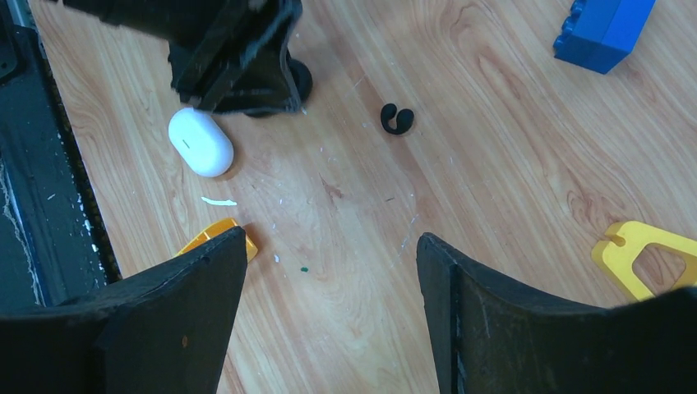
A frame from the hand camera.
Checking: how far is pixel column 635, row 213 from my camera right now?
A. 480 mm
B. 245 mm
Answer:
B
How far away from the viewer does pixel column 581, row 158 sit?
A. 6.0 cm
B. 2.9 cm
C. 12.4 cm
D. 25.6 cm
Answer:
D
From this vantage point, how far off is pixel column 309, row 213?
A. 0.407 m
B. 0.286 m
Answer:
B
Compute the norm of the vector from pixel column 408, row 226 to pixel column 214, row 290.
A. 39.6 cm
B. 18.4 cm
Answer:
B
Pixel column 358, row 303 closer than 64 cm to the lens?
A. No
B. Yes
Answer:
B
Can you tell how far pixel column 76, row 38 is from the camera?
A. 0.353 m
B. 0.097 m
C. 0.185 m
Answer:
A
